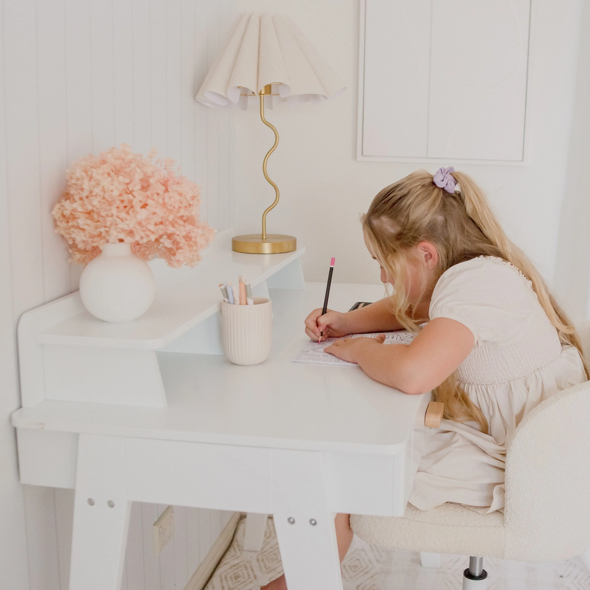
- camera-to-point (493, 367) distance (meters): 2.1
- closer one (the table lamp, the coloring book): coloring book
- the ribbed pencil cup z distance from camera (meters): 1.9
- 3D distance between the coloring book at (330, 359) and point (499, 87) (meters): 1.1
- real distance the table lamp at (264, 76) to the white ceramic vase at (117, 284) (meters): 0.8
